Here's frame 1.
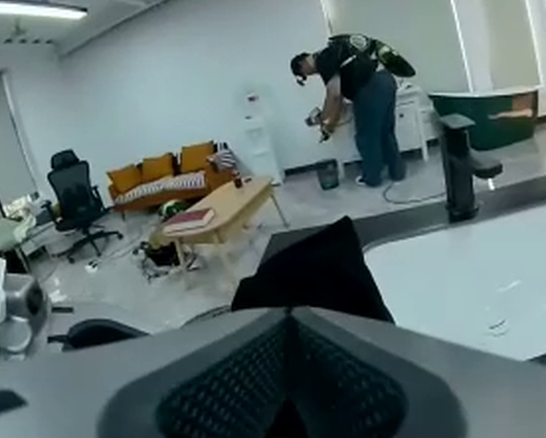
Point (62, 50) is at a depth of 3.52 metres.
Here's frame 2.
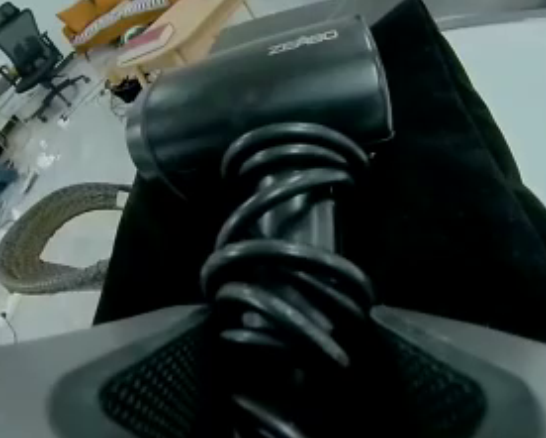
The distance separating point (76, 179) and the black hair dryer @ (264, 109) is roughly 2.19 metres.
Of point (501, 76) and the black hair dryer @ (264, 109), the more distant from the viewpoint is point (501, 76).
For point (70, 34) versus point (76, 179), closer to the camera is point (76, 179).
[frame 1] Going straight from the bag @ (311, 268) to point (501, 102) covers 3.34 metres.
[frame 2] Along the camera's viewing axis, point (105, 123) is 2.07 metres out.
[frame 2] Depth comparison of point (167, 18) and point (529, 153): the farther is point (167, 18).
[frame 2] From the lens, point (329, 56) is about 0.10 metres away.
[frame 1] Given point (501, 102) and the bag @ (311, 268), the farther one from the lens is point (501, 102).
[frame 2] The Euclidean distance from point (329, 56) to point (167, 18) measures 1.86 metres.
